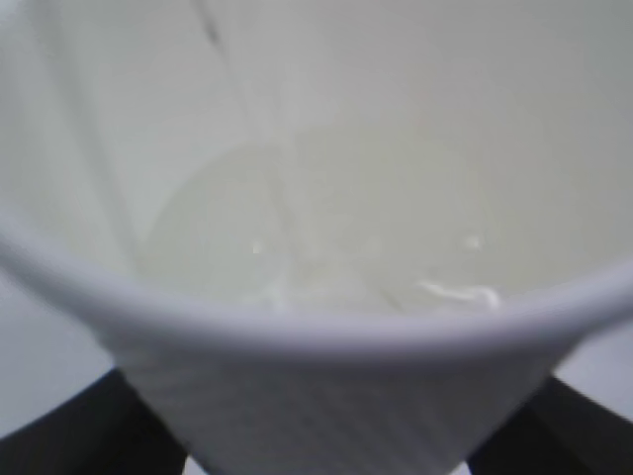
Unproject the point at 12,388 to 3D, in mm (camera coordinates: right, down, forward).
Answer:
(-211, 116, 340)

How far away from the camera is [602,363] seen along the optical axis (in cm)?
30.8

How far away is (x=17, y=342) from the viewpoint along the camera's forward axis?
37.0 centimetres

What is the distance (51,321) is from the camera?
1.257ft

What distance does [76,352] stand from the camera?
14.15 inches

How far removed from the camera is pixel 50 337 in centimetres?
37.1

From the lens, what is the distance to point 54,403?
329 mm

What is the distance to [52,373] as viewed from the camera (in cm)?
34.8

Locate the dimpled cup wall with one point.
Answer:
[316, 406]

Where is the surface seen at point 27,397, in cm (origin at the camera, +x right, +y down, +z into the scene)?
(-19.7, 12.0, 33.5)

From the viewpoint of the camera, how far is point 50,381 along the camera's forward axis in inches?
13.50
